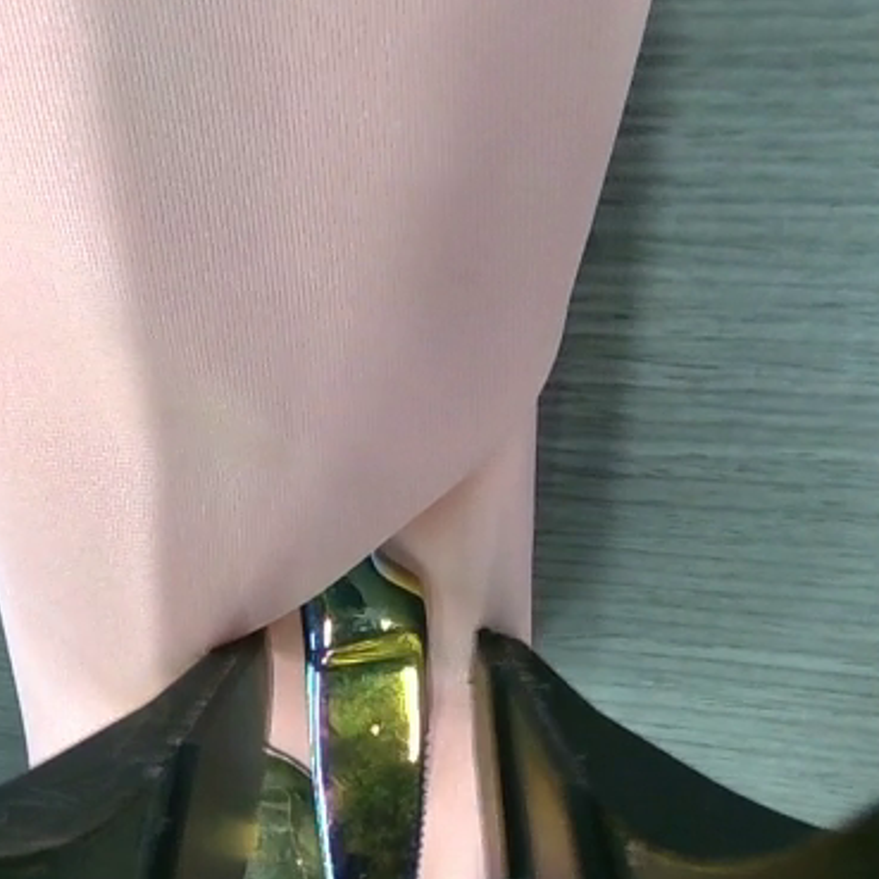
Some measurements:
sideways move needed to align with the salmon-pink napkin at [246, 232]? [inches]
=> left 0.6in
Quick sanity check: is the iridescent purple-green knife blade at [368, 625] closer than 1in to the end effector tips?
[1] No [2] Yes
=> [2] Yes
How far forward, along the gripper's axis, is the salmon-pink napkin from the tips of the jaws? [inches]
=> 0.7in
